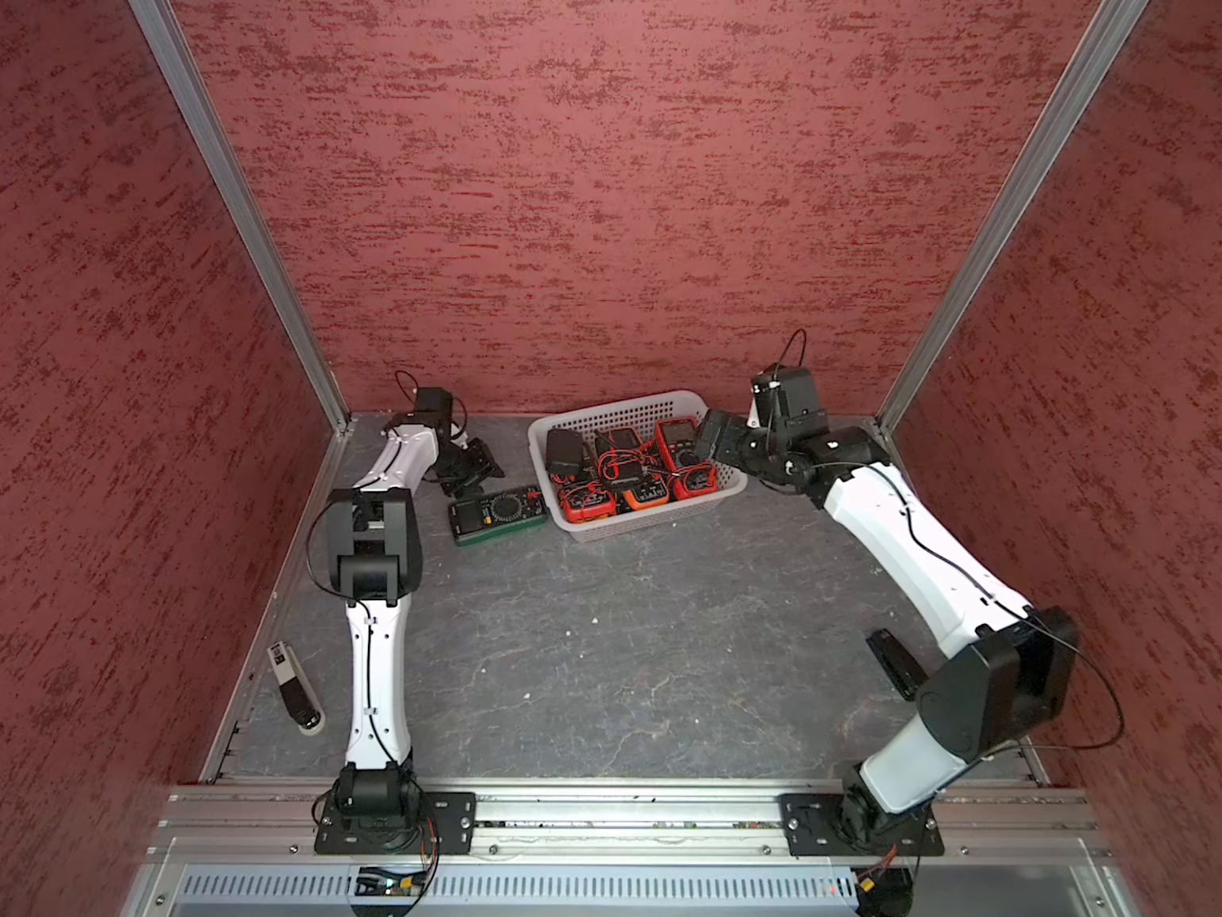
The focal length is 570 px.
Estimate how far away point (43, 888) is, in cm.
59.4
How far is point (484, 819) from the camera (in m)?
0.768
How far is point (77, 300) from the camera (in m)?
0.629
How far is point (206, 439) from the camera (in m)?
0.835
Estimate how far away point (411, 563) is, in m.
0.669
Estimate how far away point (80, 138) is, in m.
0.631
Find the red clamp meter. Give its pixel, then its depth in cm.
(693, 472), 101.7 cm
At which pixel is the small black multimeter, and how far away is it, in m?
(620, 455), 0.969 m
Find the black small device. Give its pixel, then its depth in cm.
(563, 450), 106.1 cm
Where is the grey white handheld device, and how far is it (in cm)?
(307, 713), 79.7 cm
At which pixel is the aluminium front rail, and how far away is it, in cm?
(511, 819), 76.9 cm
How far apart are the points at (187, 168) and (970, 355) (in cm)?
127.4
